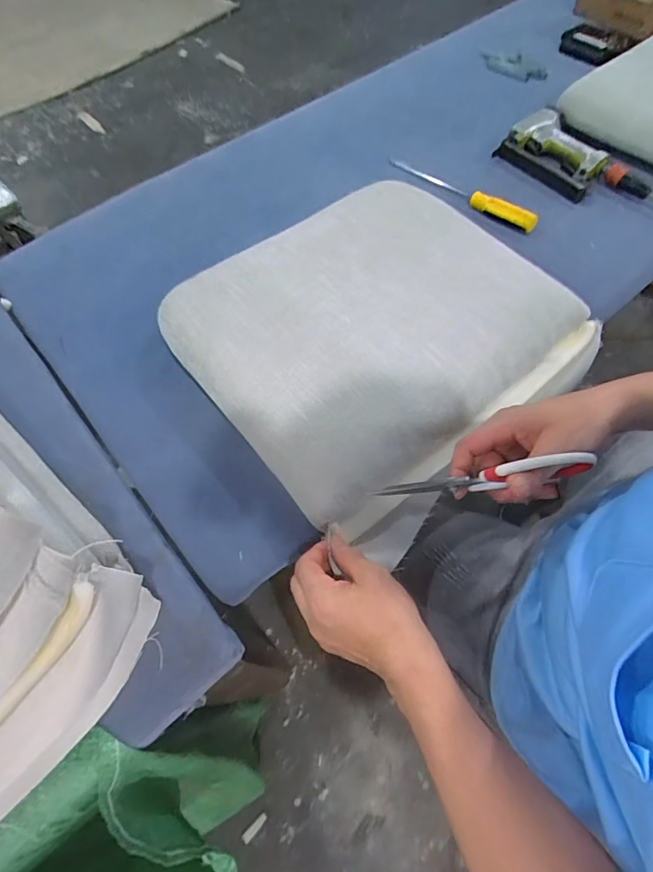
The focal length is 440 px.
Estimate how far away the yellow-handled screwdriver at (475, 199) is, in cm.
75.1
